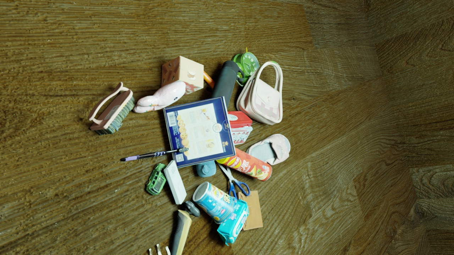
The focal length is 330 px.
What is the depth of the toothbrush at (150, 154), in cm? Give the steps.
Edge pixels: (120, 160), (188, 148)
Actual span parallel to the image plane: about 18.9 cm
Span in pixels = sqrt((188 - 120)^2 + (160 - 148)^2) = 69 px
Distance from the camera = focal length * actual span / span in pixels = 330 * 18.9 / 69 = 90.4 cm
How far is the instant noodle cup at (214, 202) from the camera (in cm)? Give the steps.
Edge pixels: (199, 184), (230, 215)
Actual span parallel to the image plane: about 13.2 cm
Span in pixels = sqrt((230 - 199)^2 + (215 - 184)^2) = 44 px
Distance from the camera = focal length * actual span / span in pixels = 330 * 13.2 / 44 = 99.0 cm
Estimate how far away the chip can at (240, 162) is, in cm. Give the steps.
Edge pixels: (218, 159), (267, 179)
Actual span parallel to the image plane: about 18.2 cm
Span in pixels = sqrt((267 - 218)^2 + (179 - 159)^2) = 53 px
Distance from the camera = focal length * actual span / span in pixels = 330 * 18.2 / 53 = 113.3 cm
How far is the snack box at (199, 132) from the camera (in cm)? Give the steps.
Edge pixels: (168, 138), (229, 126)
Actual span parallel to the image plane: about 18.5 cm
Span in pixels = sqrt((229 - 168)^2 + (138 - 126)^2) = 62 px
Distance from the camera = focal length * actual span / span in pixels = 330 * 18.5 / 62 = 98.5 cm
